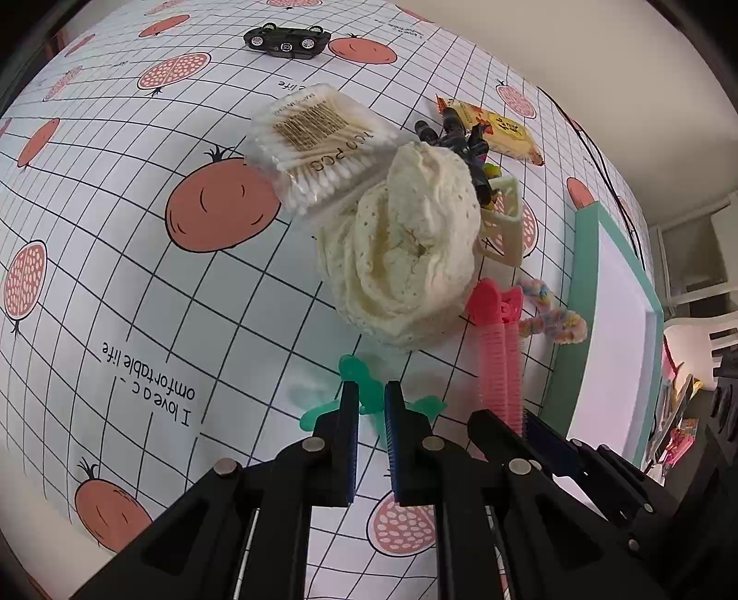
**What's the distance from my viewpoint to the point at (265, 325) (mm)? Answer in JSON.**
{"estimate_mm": 152}

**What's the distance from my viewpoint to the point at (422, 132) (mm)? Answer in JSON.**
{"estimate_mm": 183}

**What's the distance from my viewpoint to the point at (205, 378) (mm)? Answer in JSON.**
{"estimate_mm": 137}

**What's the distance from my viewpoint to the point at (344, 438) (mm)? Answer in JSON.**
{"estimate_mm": 74}

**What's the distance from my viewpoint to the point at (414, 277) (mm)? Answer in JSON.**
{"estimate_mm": 112}

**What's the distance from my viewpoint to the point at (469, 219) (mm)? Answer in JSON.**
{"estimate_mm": 110}

